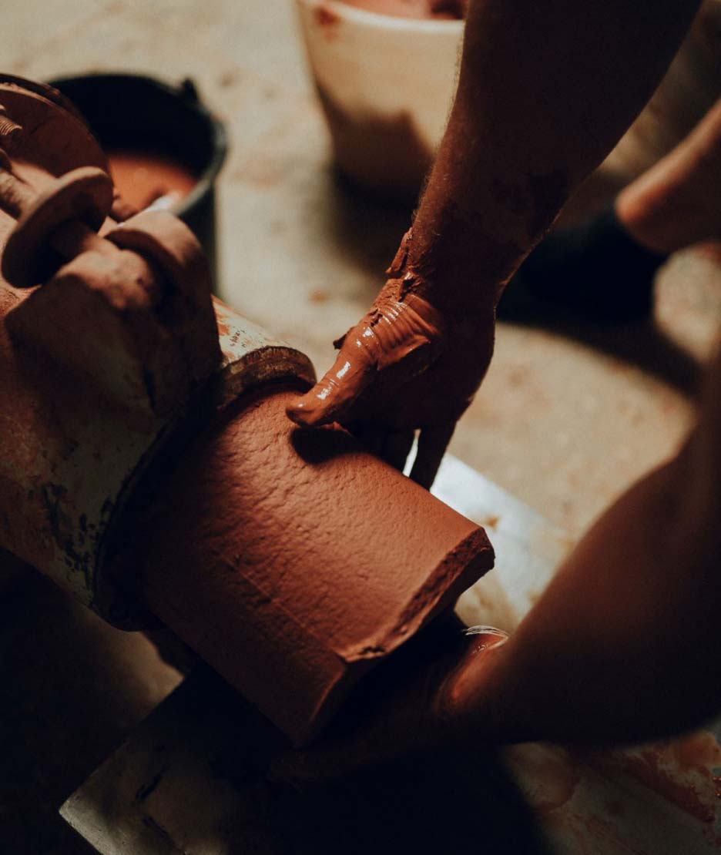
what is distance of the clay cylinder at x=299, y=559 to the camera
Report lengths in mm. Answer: I'd estimate 589 mm.
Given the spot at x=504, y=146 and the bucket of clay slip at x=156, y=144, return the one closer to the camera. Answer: That's the spot at x=504, y=146.
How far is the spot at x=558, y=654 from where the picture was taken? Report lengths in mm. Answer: It's 530 mm away.
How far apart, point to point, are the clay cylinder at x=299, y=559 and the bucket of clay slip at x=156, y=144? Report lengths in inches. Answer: 24.4 in or so.
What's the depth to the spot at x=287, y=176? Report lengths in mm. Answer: 1279 mm or so.
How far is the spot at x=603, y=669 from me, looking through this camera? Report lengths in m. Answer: Approximately 0.518 m.
